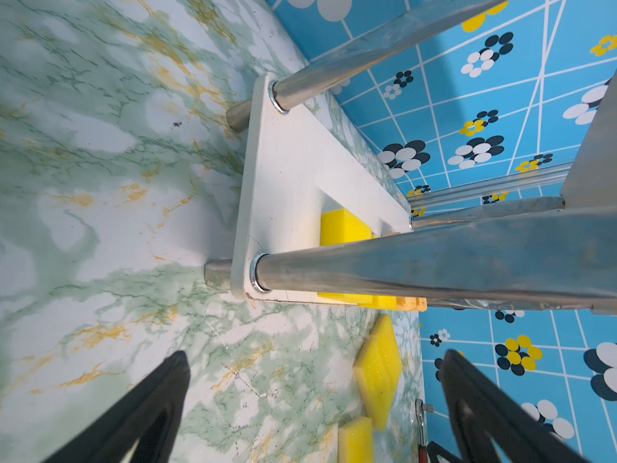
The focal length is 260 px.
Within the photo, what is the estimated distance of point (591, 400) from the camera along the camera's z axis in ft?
1.916

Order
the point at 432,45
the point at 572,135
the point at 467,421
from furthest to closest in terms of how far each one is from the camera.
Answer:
the point at 572,135 > the point at 432,45 > the point at 467,421

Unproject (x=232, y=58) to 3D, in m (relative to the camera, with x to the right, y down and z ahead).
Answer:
(-0.088, -0.189, 0.291)

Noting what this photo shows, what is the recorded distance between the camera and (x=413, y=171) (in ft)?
2.580

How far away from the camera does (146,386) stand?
78mm

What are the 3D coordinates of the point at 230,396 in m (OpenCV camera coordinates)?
(-0.070, 0.138, 0.245)

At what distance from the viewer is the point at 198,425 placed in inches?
8.63

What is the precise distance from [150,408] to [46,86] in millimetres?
197

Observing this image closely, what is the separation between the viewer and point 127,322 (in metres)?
0.186

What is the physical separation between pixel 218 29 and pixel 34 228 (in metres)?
0.251

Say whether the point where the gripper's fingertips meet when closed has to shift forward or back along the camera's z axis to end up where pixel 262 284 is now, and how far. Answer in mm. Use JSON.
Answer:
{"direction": "forward", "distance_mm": 100}

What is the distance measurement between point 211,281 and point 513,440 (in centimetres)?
21.7

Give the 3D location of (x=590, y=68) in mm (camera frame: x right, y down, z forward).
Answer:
(533, -288, 456)

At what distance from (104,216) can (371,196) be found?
34.1cm

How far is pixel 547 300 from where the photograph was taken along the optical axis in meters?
0.107

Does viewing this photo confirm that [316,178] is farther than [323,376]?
No

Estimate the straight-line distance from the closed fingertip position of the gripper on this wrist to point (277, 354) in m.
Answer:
0.222

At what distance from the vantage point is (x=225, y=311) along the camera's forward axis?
251 millimetres

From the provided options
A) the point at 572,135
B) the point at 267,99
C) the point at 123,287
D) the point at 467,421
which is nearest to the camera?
the point at 467,421

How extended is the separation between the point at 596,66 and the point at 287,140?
0.632 meters

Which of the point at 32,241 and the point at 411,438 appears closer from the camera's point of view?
the point at 32,241

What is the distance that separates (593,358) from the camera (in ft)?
1.958

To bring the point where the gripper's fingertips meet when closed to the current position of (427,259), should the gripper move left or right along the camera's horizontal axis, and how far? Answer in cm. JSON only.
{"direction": "right", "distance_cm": 5.8}

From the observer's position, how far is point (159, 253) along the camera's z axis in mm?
207

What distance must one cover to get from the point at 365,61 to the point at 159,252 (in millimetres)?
212

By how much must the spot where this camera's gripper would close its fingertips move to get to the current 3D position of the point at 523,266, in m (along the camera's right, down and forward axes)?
(0.089, -0.031, 0.011)

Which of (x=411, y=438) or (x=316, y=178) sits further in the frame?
(x=411, y=438)
